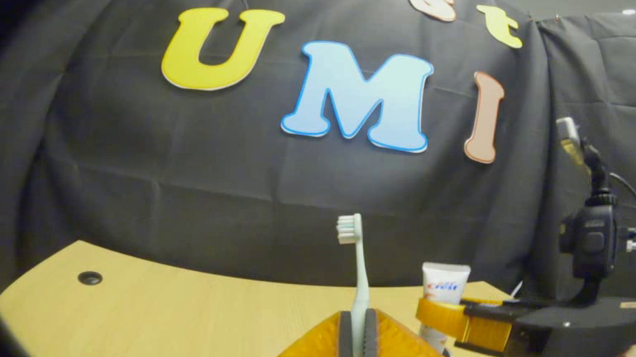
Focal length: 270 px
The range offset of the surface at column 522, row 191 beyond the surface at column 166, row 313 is 46.7 centimetres.
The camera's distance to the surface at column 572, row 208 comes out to 64.8 centimetres.
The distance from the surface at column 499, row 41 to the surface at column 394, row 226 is 101.8 centimetres.
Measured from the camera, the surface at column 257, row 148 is 72.3 centimetres away.
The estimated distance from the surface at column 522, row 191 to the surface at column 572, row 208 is 24.1 centimetres.
